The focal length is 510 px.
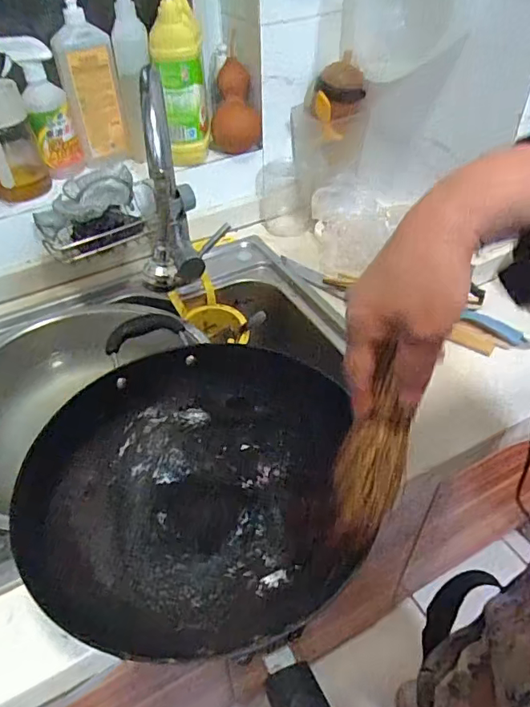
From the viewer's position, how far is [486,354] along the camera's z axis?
0.733 m

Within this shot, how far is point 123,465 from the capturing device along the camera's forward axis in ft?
1.828

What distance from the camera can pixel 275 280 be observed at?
2.846 ft

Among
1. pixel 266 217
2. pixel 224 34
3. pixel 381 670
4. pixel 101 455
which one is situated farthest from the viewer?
pixel 381 670

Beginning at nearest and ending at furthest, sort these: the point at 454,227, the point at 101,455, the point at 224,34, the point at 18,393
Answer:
1. the point at 454,227
2. the point at 101,455
3. the point at 18,393
4. the point at 224,34

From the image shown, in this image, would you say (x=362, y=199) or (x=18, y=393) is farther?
(x=362, y=199)

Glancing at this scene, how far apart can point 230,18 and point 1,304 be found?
60.9cm

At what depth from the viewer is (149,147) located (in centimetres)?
55.7

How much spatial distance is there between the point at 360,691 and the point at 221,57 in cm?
130.5

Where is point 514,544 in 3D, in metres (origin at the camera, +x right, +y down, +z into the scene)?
(0.607, 0.466, 1.286)

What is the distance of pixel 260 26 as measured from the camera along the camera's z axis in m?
0.802

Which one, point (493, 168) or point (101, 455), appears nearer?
point (493, 168)

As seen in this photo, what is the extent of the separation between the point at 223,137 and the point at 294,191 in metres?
0.170

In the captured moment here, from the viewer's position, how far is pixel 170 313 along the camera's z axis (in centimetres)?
83.0

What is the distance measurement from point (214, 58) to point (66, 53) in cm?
25.7

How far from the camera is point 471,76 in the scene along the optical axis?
76.0cm

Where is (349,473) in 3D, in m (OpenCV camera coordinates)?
(0.064, 0.091, 0.391)

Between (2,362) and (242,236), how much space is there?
1.560ft

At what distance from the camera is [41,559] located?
0.467 metres

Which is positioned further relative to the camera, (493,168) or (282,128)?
(282,128)

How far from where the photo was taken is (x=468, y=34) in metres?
0.662

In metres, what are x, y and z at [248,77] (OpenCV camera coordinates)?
(-0.028, -0.475, 0.858)

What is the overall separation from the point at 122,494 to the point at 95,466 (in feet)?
0.140
